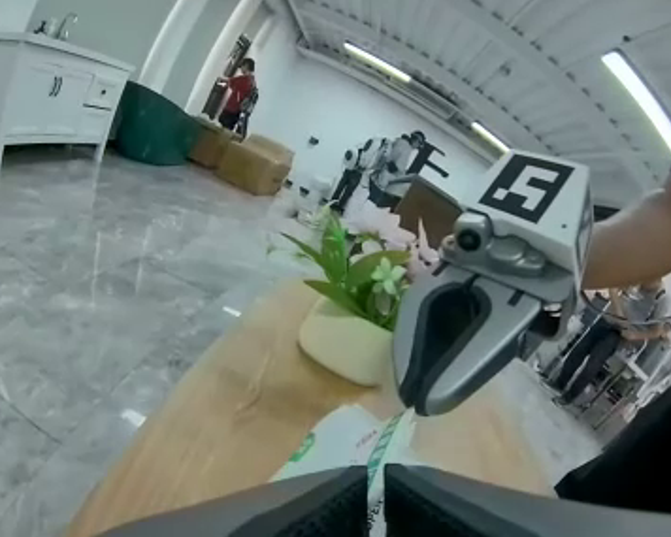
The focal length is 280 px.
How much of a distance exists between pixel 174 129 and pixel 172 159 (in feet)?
1.292

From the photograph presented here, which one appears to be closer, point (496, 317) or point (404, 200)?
point (496, 317)

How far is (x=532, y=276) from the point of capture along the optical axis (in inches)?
6.65

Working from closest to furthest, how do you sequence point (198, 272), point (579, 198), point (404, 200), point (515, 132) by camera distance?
point (579, 198) → point (404, 200) → point (198, 272) → point (515, 132)

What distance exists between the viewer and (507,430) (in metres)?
0.373

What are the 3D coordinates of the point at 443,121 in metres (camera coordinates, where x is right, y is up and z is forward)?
(1.804, 2.651, 4.698)

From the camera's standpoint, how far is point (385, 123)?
15.972 feet

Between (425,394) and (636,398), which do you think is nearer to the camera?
(425,394)

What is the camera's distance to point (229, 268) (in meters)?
1.489

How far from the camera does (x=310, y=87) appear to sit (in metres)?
4.825

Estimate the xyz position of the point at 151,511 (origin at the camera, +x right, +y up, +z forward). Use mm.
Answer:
(-116, -135, 118)

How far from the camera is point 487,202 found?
7.87 inches

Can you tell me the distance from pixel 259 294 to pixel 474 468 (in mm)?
1257

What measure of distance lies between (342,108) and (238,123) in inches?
70.44

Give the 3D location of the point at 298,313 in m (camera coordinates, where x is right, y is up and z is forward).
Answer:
(-0.054, -0.064, 0.410)

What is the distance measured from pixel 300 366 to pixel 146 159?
3120 mm

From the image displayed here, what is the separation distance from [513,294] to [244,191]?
3.479 metres

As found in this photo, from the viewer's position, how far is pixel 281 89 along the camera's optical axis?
4892mm

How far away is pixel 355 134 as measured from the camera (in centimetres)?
499.6

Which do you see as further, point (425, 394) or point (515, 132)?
point (515, 132)

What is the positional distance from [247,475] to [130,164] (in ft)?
9.901

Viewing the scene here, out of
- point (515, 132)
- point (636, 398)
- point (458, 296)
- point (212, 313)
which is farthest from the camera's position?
point (515, 132)

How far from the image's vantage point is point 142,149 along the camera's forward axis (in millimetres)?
2485
